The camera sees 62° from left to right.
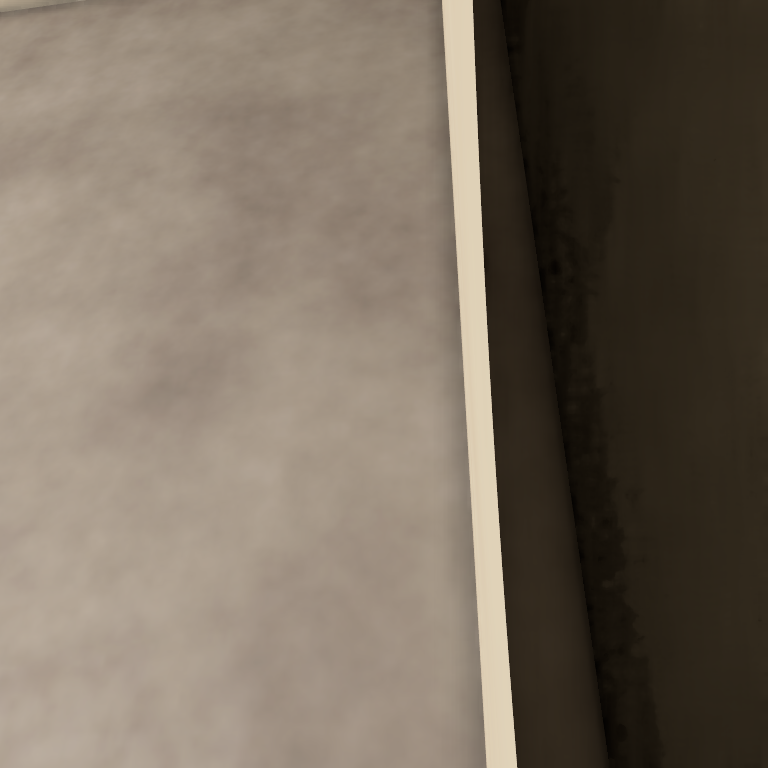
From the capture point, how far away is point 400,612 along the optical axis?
60.3 centimetres

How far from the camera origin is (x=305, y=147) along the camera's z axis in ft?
3.17

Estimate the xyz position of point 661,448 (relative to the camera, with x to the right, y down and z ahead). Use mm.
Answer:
(145, 34, 331)

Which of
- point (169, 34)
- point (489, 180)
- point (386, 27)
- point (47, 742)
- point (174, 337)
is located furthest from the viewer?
point (169, 34)

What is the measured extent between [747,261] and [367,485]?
49.8cm

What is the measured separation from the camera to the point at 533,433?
0.68 m

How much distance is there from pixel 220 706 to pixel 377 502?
0.24m

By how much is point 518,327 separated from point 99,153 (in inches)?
29.47

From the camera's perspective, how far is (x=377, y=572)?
2.050 ft

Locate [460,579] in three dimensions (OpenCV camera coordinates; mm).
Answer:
(74, 189, 611)

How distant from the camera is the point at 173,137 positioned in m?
1.02

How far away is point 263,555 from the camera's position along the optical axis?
650 millimetres

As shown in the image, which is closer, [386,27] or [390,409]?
[390,409]

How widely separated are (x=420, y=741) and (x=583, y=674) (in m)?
0.15

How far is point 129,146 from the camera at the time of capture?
1026 mm

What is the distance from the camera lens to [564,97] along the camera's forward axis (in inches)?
21.55

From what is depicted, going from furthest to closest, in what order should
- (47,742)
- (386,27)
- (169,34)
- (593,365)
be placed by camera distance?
(169,34) > (386,27) > (47,742) > (593,365)

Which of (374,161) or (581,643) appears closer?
(581,643)

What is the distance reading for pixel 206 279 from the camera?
2.805 feet

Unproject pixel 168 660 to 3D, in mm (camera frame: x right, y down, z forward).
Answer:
(-208, 267, 610)

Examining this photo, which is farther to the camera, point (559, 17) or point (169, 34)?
point (169, 34)

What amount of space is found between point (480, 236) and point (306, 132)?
1.04 m

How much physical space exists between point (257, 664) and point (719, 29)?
590 millimetres
